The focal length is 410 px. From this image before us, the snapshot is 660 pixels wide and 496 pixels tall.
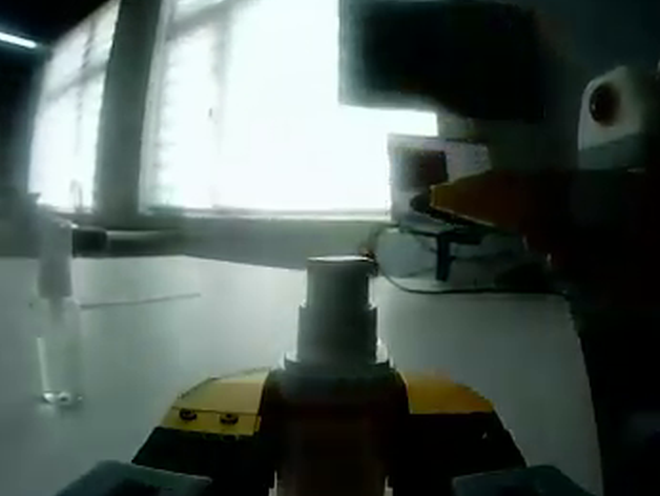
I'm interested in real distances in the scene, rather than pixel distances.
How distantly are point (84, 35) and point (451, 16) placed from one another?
332.4 cm

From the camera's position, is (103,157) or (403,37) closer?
(403,37)

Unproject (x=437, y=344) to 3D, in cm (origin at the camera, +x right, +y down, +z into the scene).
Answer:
(11.4, 10.4, 41.4)

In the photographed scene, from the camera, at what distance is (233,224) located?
177.8 cm

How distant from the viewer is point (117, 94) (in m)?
2.366

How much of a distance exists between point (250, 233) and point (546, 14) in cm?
148.1

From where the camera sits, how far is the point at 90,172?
8.319 feet

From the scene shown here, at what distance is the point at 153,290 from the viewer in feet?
2.174

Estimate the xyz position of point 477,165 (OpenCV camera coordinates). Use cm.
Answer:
(44.1, -23.8, 113.2)

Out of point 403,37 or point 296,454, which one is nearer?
point 296,454

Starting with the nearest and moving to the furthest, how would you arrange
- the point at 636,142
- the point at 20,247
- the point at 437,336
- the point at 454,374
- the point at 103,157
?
the point at 636,142, the point at 454,374, the point at 437,336, the point at 20,247, the point at 103,157

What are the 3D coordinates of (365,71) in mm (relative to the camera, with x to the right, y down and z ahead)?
(95, -455, 980)

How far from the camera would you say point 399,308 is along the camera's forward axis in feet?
2.055

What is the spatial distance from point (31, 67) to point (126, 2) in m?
2.103

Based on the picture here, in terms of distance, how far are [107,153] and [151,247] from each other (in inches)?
42.80

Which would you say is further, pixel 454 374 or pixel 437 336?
pixel 437 336

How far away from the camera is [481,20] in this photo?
99.6cm

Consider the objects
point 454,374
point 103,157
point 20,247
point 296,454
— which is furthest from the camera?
point 103,157

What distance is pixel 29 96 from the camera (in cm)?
330.2

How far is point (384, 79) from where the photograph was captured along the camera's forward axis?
3.233 feet

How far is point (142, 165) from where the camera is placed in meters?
2.179

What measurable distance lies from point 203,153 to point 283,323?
5.455ft

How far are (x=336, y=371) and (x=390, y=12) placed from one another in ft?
3.679
